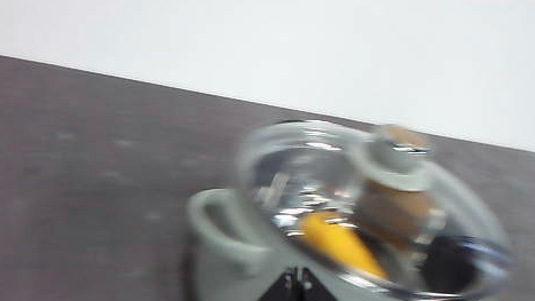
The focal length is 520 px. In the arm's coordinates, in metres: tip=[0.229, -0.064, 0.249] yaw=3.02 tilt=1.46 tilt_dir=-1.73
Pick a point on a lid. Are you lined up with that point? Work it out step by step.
Lid: pixel (363, 202)
Spot straight below the gripper: below the picture
Gap right in the picture ≈ 0.097 m
Gap up in the picture ≈ 0.286 m
Picture right, in the arm's axes = (cos(yaw), sin(yaw)) = (cos(3.02), sin(3.02)) = (-0.993, 0.121)
Picture up, in the arm's axes = (-sin(yaw), cos(yaw)) = (-0.121, -0.993)
Move = gap right * picture right + gap up * picture up = 0.097 * (-0.993, 0.121) + 0.286 * (-0.121, -0.993) = (-0.131, -0.272) m
New position = tip + move = (0.229, -0.064) + (-0.131, -0.272) = (0.098, -0.336) m
Distance to move = sqrt((-0.131)^2 + (-0.272)^2) = 0.302 m
Lined up (within 0.02 m)? 0.302 >= 0.02, so no
